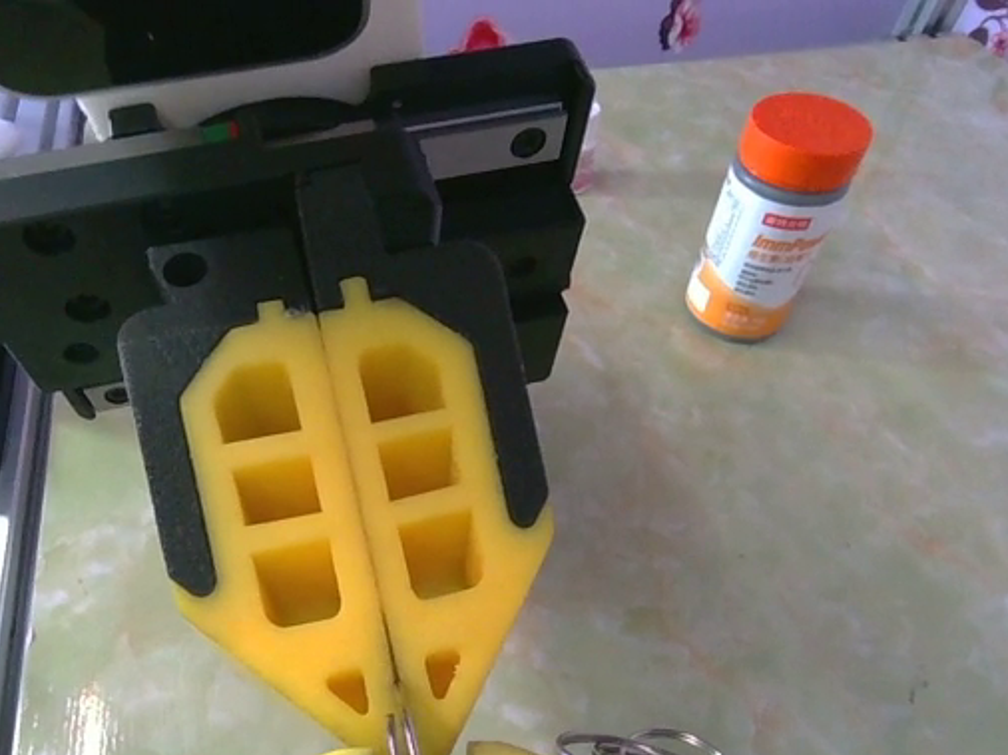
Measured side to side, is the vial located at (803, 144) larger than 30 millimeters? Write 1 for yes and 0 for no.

1

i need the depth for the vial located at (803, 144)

I'd say 0.324 meters.

